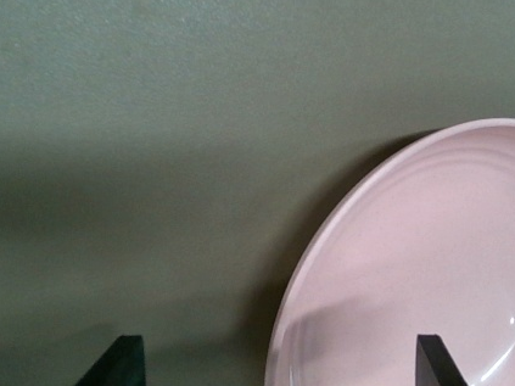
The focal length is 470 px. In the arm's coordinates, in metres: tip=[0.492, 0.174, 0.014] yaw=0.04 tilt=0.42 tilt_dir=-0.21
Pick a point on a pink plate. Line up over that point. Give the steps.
Pink plate: at (483, 241)
Where the gripper would land: (281, 346)
Offset right in the picture ≈ 0.110 m
Offset up in the picture ≈ 0.015 m
Picture right, in the arm's axes = (cos(yaw), sin(yaw)) = (cos(0.04), sin(0.04)) = (0.999, 0.040)
Picture up, in the arm's axes = (-sin(yaw), cos(yaw)) = (-0.040, 0.999)
Move = offset right × picture right + offset up × picture up = 0.110 × (0.999, 0.040) + 0.015 × (-0.040, 0.999) = (0.109, 0.019) m
Target = tip + move = (0.492, 0.174) + (0.109, 0.019) = (0.601, 0.193) m
Length of the move = √(0.109² + 0.019²) = 0.111 m
Lined up already (within 0.02 m)? 0.111 ≥ 0.02, so no
